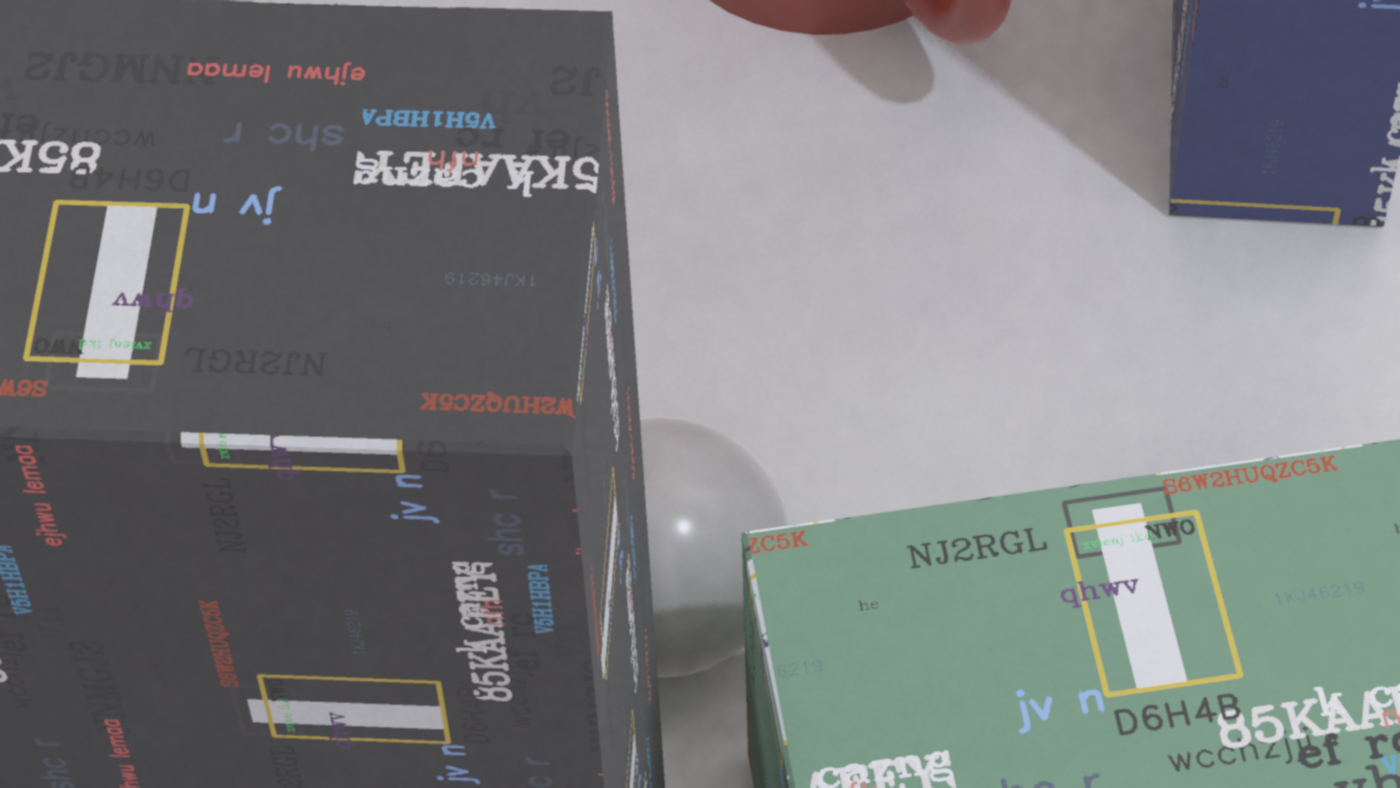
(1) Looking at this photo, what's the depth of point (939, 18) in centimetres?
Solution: That's 65.2cm.
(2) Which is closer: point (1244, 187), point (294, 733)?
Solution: Pretty sure it's point (294, 733).
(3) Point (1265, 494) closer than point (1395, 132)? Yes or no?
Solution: Yes
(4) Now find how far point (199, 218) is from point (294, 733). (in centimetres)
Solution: Close to 7.1cm.
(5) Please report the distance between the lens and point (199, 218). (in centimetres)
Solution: That's 40.3cm.
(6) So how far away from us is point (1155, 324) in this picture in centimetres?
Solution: It's about 64.9cm away.
